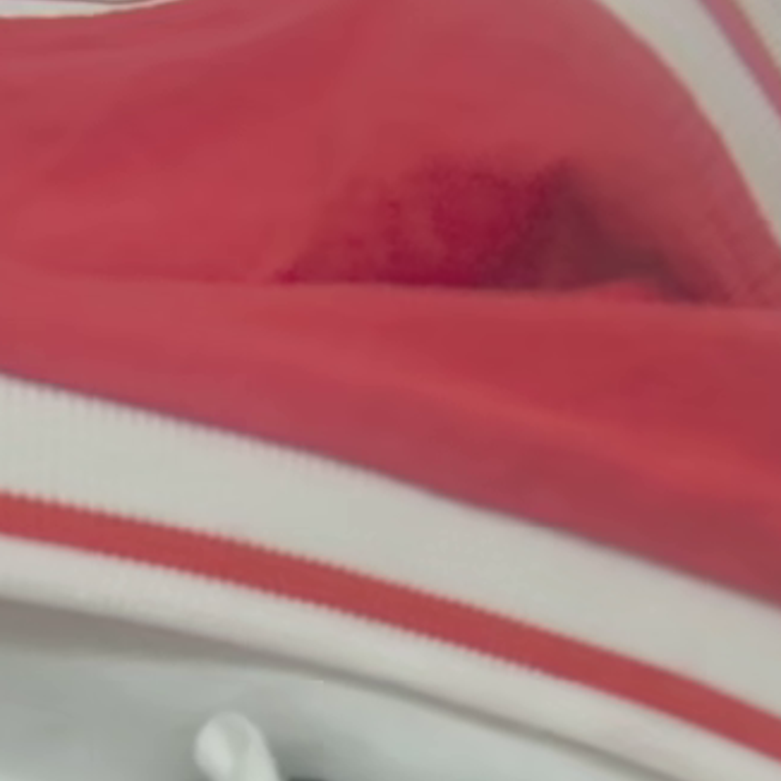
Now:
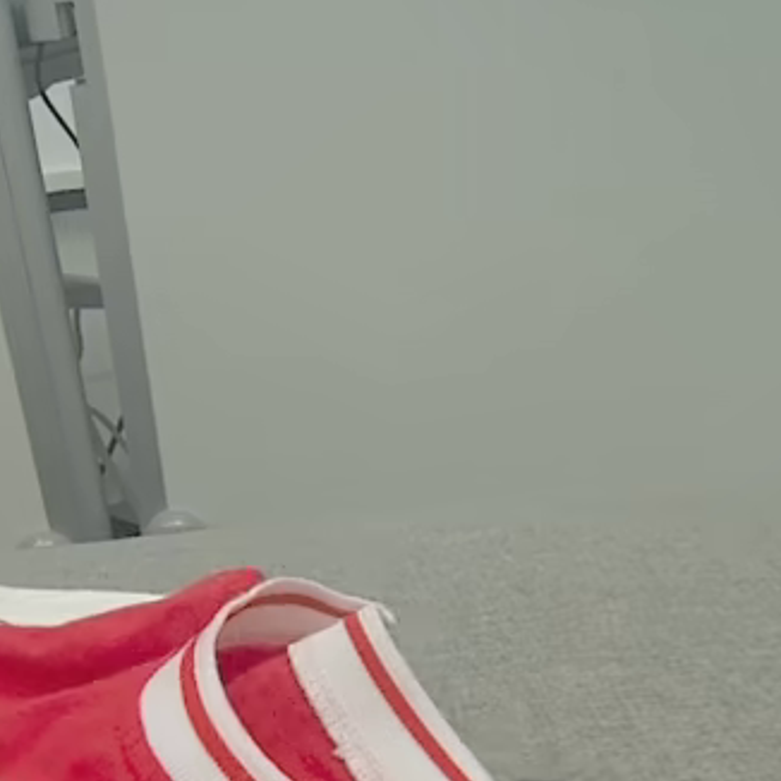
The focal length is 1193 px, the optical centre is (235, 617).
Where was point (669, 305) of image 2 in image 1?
out of view
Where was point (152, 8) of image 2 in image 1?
out of view
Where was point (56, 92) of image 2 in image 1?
out of view
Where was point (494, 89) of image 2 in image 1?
out of view
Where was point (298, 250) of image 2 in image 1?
out of view
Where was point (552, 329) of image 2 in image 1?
out of view
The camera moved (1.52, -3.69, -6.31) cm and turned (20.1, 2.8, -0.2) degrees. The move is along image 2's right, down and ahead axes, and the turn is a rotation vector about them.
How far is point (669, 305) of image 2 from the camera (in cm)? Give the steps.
Match in image 1: out of view, so can't triangulate
Depth ≈ 64.2 cm
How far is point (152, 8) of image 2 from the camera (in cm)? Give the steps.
Match in image 1: out of view, so can't triangulate
Depth ≈ 56.4 cm
